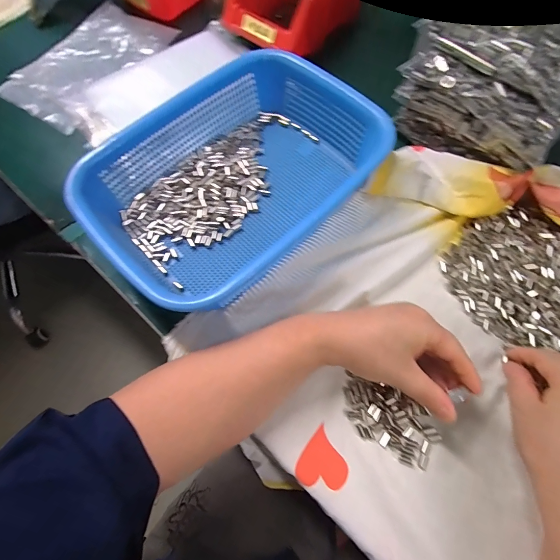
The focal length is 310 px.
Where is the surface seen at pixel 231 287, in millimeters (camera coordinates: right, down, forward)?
(-38, 6, 245)

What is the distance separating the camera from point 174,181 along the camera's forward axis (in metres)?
0.36

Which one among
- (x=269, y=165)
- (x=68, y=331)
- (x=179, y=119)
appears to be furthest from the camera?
(x=68, y=331)

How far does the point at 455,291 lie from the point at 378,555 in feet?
0.79

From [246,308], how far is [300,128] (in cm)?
24.2

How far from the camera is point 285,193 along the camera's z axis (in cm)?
36.5

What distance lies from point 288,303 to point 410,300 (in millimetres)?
126

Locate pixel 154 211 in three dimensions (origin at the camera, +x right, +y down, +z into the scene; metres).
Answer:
(-0.139, -0.076, 0.349)

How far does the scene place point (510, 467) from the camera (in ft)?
0.88

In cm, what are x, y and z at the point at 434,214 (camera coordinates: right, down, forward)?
(17.0, -7.2, 34.5)

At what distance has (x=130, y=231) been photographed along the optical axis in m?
0.34

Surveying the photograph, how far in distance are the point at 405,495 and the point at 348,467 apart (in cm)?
5.1

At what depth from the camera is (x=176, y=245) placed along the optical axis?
0.34 meters

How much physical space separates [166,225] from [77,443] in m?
0.22

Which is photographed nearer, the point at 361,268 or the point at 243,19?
the point at 361,268

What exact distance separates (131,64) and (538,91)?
0.48m

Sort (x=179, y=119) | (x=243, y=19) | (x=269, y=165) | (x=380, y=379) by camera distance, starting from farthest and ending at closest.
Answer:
(x=243, y=19), (x=269, y=165), (x=179, y=119), (x=380, y=379)

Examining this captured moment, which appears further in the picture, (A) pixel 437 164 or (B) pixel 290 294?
(A) pixel 437 164

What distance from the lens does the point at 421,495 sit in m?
0.26

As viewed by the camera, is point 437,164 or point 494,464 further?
point 437,164

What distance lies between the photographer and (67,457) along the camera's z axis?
0.664 ft

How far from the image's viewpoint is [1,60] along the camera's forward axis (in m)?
0.51

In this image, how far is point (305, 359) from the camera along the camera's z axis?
24.6cm
